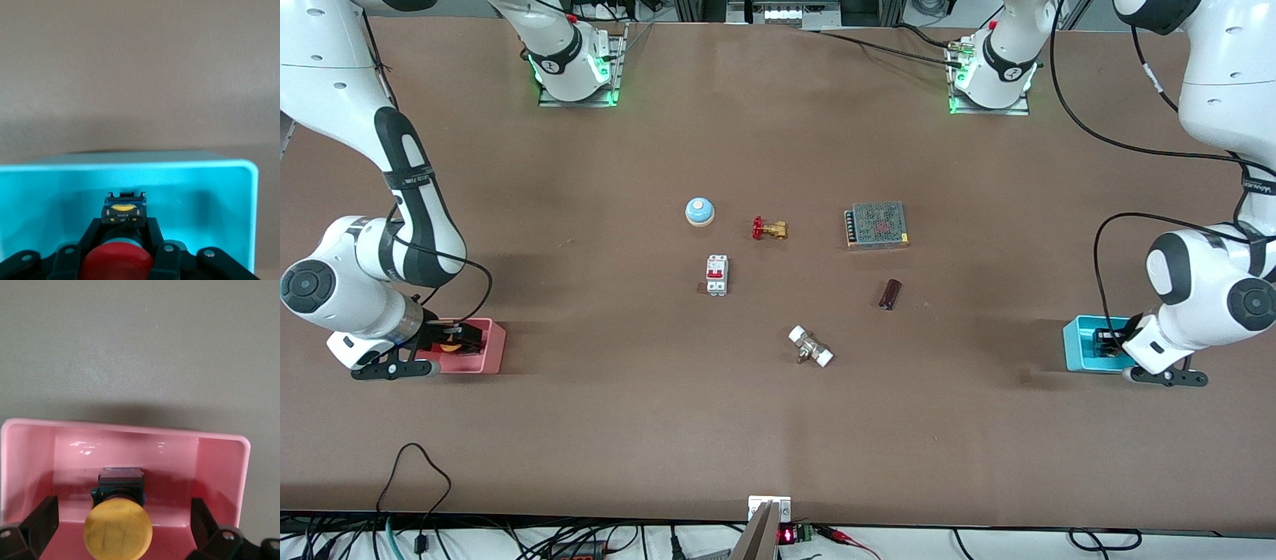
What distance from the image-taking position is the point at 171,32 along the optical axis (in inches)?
6.89

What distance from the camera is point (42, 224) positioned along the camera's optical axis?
0.553 ft

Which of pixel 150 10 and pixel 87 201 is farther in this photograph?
pixel 87 201

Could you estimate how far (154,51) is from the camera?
6.99 inches

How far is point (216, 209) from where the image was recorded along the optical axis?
0.172 metres

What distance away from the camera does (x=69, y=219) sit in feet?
0.647

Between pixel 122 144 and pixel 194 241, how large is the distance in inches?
4.02

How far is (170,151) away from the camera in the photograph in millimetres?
185

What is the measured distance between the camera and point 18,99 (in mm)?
187

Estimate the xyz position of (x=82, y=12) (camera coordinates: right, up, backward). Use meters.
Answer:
(-0.043, 0.097, -0.176)

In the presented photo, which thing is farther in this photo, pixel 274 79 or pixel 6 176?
pixel 274 79

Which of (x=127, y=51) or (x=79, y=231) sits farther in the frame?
(x=79, y=231)

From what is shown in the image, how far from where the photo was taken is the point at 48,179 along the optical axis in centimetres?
17.7

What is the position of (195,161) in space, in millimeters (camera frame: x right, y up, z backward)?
(29, -11, -121)

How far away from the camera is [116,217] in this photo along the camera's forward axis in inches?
5.59

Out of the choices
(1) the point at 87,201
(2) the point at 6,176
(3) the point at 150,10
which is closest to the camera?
(2) the point at 6,176

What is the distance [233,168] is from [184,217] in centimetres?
7.4

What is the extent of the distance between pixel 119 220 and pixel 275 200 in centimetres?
13.3

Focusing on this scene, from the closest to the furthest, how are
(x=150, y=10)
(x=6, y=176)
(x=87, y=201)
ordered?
(x=6, y=176) → (x=150, y=10) → (x=87, y=201)

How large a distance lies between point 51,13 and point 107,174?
0.133m

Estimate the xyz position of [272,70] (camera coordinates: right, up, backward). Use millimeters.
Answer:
(100, 53, -175)

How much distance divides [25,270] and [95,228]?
0.047m

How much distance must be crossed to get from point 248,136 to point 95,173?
127 mm
